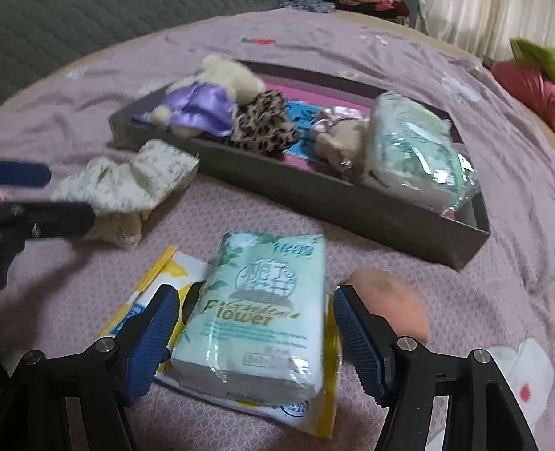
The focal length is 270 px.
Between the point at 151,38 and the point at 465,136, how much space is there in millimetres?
692

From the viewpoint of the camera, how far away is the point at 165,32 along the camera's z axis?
1.916 feet

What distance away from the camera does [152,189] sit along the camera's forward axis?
132 mm

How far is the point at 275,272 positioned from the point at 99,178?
10.8 cm

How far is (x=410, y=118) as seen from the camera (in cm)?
14.1

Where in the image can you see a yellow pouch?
[157, 281]

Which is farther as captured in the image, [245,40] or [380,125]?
[245,40]

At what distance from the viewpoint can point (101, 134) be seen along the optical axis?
0.746 ft

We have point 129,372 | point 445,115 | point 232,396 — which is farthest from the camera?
point 445,115

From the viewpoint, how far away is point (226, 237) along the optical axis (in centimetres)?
13.6

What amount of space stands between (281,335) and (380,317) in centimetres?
3.6

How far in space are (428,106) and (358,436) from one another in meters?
0.343

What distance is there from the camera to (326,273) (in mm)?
150

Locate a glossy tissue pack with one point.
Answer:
(264, 312)

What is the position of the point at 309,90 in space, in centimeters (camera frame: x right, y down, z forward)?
(4.4, -17.6, 32.8)

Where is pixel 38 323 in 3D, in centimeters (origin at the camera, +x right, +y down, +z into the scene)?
(-14.0, 6.0, 10.8)

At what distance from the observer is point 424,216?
0.141 meters

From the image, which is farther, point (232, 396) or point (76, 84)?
point (76, 84)

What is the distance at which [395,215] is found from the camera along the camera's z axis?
148 mm
